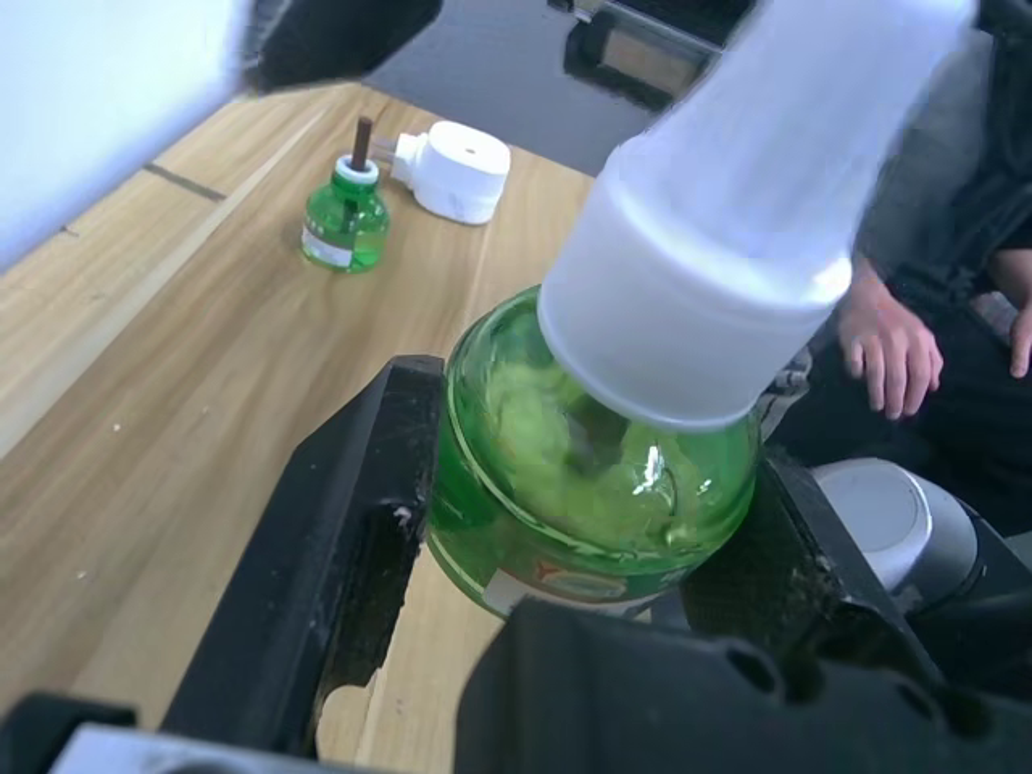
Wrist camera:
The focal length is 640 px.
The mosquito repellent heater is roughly 0.073 m across.
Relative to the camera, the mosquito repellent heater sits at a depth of 0.398 m.
